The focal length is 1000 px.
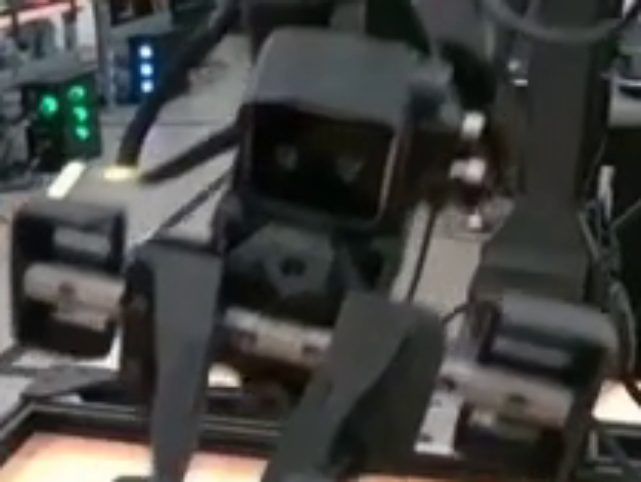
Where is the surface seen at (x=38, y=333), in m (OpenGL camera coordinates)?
(-0.097, -0.031, -0.329)

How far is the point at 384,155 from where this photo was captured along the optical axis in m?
0.300

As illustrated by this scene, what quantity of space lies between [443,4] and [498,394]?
7.28 inches

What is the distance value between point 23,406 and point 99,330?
0.447 metres

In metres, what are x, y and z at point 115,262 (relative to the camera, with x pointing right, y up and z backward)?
(-0.066, -0.007, -0.315)

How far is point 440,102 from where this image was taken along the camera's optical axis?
302 mm

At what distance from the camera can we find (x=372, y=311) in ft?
0.952

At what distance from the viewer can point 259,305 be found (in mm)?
312

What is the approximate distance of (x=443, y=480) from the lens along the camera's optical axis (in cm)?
67.4

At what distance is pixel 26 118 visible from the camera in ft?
16.915

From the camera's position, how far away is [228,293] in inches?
12.24

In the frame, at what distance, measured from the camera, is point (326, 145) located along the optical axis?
30.1 cm

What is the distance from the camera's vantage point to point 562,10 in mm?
499

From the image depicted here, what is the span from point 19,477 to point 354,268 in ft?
1.461

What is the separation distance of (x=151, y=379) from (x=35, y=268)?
54 mm

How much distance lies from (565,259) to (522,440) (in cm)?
23.8

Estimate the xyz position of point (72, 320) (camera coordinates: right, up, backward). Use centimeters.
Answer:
(-8.3, -2.6, -32.5)

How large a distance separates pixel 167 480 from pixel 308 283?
0.082 m
